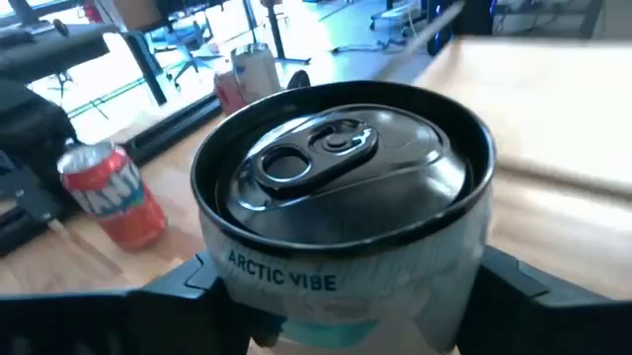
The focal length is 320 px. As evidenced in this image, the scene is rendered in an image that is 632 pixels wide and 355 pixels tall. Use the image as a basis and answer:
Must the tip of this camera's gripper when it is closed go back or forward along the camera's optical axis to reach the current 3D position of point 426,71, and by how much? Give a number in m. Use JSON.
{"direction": "forward", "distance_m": 0.185}

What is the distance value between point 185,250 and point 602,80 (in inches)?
16.70

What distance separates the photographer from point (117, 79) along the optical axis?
3100 mm

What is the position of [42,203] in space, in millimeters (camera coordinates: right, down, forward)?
(-392, 37, 443)

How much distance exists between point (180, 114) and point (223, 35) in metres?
3.264

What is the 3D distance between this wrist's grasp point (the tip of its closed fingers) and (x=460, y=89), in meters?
0.201

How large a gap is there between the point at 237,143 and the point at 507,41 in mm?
334

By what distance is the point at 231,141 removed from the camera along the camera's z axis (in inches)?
3.13

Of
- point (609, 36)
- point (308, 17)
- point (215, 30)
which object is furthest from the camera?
point (308, 17)

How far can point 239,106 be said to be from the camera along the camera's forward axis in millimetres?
475

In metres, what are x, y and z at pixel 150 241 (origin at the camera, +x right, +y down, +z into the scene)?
(-0.205, 0.077, 0.379)

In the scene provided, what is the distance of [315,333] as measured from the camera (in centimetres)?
5.8

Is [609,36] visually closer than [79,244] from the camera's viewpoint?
No

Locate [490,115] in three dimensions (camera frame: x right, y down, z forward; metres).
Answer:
(0.118, -0.043, 0.223)

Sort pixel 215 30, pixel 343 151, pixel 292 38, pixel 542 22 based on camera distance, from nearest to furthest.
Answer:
pixel 343 151 → pixel 542 22 → pixel 215 30 → pixel 292 38

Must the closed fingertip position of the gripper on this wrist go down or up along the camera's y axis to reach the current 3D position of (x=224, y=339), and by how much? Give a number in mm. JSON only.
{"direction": "down", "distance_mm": 17}

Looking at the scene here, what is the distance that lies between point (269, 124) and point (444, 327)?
0.063 meters

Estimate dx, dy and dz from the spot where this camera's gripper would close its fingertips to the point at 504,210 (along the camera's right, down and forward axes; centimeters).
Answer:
(18.5, 1.8, 23.3)

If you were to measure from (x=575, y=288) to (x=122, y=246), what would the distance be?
423 millimetres

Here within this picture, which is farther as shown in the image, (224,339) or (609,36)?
(609,36)

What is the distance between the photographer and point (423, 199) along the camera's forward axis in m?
0.060

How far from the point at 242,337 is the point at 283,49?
371.7 cm

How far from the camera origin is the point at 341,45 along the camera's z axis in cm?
330.2

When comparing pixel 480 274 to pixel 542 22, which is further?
pixel 542 22

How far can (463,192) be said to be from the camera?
0.062 metres

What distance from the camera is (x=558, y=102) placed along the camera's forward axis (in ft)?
0.740

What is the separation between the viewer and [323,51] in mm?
3284
